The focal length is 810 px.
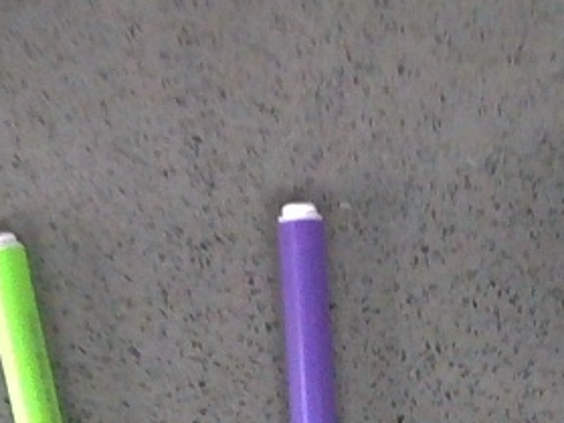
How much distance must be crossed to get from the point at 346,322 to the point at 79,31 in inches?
5.60

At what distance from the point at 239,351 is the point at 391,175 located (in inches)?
3.25

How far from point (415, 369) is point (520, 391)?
3.7 centimetres

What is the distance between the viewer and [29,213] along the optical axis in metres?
0.279

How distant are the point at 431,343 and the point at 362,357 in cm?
2.5

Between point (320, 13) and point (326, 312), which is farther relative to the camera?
point (320, 13)

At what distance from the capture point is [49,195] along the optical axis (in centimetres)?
28.1

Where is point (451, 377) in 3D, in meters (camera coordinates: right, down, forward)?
(0.058, 0.058, 0.285)

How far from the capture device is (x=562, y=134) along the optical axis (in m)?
0.301

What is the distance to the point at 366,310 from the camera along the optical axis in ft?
0.936

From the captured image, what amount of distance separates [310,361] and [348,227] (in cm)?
5.0

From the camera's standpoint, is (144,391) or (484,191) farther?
(484,191)

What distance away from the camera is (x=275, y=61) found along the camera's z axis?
29.6cm

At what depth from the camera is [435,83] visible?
0.984ft

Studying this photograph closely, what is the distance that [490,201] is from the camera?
0.968ft

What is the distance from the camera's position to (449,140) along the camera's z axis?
297mm

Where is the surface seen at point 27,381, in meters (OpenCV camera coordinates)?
(-0.084, 0.056, 0.259)

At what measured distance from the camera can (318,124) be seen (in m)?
0.294

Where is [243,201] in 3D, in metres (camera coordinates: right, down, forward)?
(-0.014, -0.003, 0.287)

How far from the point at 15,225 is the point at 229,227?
0.249ft
